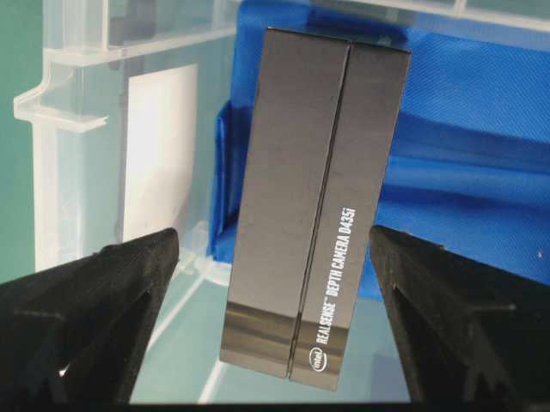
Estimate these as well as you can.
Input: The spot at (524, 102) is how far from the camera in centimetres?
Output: 27.2
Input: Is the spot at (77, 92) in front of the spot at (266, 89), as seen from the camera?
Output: yes
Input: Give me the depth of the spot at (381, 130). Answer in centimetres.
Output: 19.8
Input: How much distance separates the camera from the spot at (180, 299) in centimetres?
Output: 29.3
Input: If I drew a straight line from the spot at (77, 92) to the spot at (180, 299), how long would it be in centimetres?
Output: 14.8
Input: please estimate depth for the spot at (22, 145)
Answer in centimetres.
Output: 35.9
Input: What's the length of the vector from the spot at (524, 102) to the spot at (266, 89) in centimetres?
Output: 14.3
